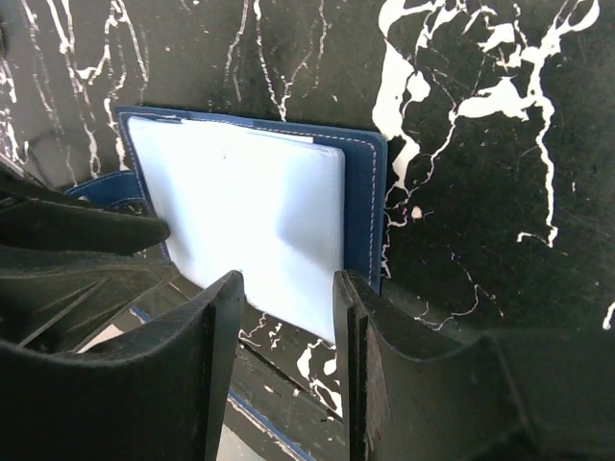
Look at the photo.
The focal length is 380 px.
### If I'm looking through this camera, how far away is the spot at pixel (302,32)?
0.133m

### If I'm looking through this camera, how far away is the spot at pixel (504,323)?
0.136m

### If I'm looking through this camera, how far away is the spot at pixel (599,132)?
0.098m

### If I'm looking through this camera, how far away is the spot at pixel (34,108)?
0.282m

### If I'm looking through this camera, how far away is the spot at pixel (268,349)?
0.236m

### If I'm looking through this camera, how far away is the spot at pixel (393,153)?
0.133m

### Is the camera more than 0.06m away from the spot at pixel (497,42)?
yep

